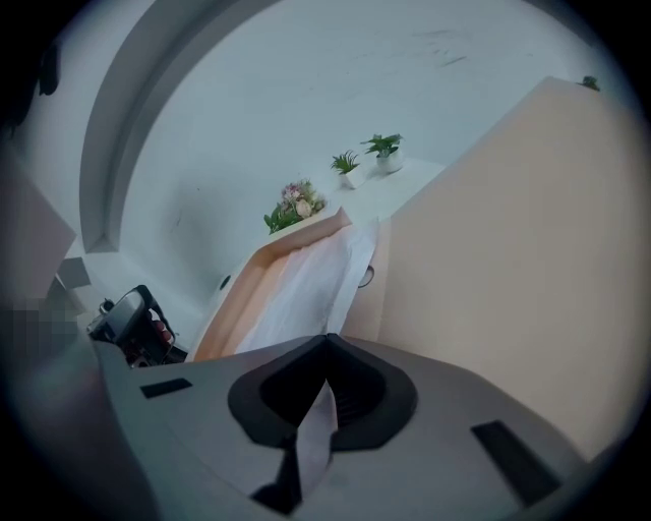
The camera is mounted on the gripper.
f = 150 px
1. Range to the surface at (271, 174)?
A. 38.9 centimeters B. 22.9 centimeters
A
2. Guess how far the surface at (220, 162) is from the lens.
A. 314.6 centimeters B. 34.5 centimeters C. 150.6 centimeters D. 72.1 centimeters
B
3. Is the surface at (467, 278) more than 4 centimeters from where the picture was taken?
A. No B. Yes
B
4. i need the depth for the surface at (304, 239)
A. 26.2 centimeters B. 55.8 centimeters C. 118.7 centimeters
A
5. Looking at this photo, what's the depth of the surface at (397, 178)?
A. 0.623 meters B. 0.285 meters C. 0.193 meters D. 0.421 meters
B
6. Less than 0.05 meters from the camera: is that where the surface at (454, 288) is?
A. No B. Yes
A
